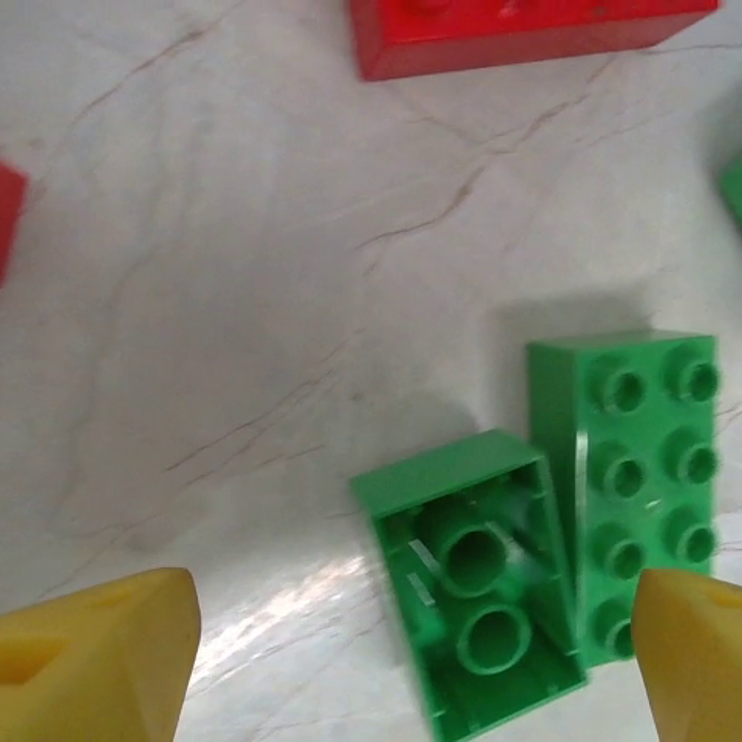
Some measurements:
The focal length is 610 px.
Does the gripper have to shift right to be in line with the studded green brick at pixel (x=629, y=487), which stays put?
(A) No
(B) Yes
B
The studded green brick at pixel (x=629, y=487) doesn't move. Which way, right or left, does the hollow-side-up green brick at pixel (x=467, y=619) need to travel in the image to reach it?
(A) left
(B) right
B
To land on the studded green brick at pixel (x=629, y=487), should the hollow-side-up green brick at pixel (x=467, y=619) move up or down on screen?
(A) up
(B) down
A
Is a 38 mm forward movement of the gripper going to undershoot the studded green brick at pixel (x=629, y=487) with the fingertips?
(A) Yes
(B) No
B
